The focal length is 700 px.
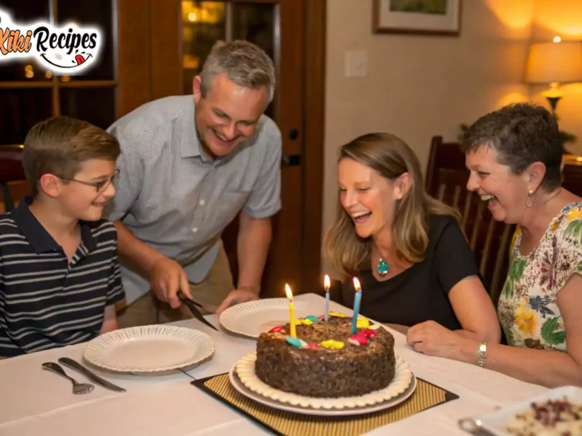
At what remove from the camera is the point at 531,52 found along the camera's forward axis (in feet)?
14.8

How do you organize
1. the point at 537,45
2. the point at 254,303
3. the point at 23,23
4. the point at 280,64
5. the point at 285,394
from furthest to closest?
the point at 537,45 → the point at 280,64 → the point at 23,23 → the point at 254,303 → the point at 285,394

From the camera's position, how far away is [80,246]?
6.13ft

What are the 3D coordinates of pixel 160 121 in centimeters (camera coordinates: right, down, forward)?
(-41, -30, 221)

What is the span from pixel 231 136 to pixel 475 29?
9.51ft

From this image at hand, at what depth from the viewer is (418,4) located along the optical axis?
13.5 ft

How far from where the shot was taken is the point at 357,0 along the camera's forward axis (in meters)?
3.88

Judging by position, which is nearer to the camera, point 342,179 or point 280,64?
point 342,179

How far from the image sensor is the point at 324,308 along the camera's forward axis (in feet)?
6.09

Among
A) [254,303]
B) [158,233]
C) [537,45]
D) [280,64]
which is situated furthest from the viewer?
[537,45]

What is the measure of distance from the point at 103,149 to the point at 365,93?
2425mm

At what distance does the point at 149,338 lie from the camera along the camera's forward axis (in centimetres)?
159

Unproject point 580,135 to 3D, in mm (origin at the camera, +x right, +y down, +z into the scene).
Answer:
(1835, -523, 4416)

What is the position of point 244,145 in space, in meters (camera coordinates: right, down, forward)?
(-0.16, -0.24, 2.34)

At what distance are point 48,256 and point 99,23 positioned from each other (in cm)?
169

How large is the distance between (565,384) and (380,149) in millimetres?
754

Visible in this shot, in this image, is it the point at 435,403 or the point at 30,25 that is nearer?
the point at 435,403

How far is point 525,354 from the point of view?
151 cm

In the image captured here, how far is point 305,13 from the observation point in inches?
147

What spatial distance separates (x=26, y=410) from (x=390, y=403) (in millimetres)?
635

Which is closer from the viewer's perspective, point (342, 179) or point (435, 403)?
point (435, 403)

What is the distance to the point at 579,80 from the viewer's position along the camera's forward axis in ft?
14.0

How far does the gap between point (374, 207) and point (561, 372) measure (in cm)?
64
